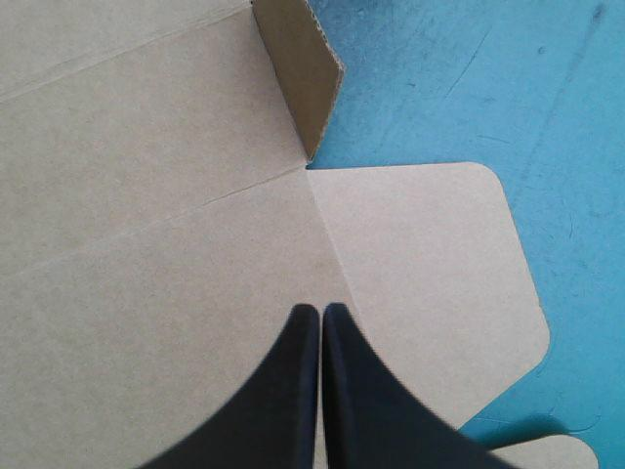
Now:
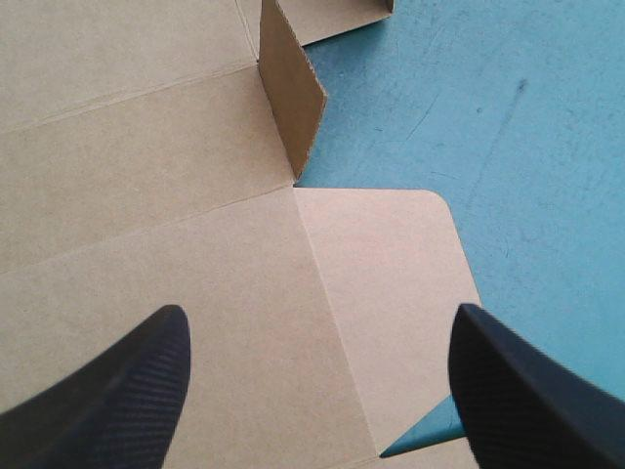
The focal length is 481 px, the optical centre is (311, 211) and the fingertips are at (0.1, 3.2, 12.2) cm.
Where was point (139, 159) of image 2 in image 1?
[116, 143]
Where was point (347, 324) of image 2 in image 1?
[377, 327]
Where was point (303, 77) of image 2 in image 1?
[309, 39]
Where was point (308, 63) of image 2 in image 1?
[314, 22]
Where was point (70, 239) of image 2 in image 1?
[48, 245]
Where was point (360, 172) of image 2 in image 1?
[389, 141]
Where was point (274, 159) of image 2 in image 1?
[281, 135]
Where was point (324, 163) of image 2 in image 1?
[343, 132]
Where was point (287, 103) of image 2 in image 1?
[292, 66]
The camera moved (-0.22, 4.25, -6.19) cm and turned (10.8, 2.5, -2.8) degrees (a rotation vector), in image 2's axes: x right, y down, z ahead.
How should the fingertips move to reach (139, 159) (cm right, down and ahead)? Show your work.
In image 1: (116, 143)
Lens distortion: small
Corrected for the turn = (116, 143) rotated by (-10.8, -2.5, 2.8) degrees = (95, 224)
Parallax in y = 224 - 159 = 65 px
Pixels from centre = 224 - 211 = 13 px
Depth = (focal length * move down - pixels from centre * move ahead) / parallax = (481 * 4.25 - 13 * (-6.19)) / 65 = (2044.25 - (-80.47)) / 65 = 2124.72 / 65 = 32.7 cm
Right of the camera = (x - centre x) * depth / focal length = (139 - 311) * 32.7 / 481 = -11.7 cm
Down from the camera = (y - centre y) * depth / focal length = (159 - 211) * 32.7 / 481 = -3.5 cm
From the fingertips = (right, down, depth) - fingertips = (-11.7, -3.5, 32.7) - (0.1, 3.2, 12.2) = (-11.8, -6.7, 20.5) cm
Is that point where the fingertips would close? no
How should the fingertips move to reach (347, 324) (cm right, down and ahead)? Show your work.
In image 1: (377, 327)
Lens distortion: small
Corrected for the turn = (377, 327) rotated by (-10.8, -2.5, 2.8) degrees = (351, 431)
Parallax in y = 431 - 324 = 107 px
Pixels from centre = 431 - 211 = 220 px
Depth = (focal length * move down - pixels from centre * move ahead) / parallax = (481 * 4.25 - 220 * (-6.19)) / 107 = (2044.25 - (-1361.8)) / 107 = 3406.05 / 107 = 31.8 cm
Right of the camera = (x - centre x) * depth / focal length = (347 - 311) * 31.8 / 481 = 2.4 cm
Down from the camera = (y - centre y) * depth / focal length = (324 - 211) * 31.8 / 481 = 7.5 cm
From the fingertips = (right, down, depth) - fingertips = (2.4, 7.5, 31.8) - (0.1, 3.2, 12.2) = (2.3, 4.3, 19.6) cm
Is that point where the fingertips would close? no
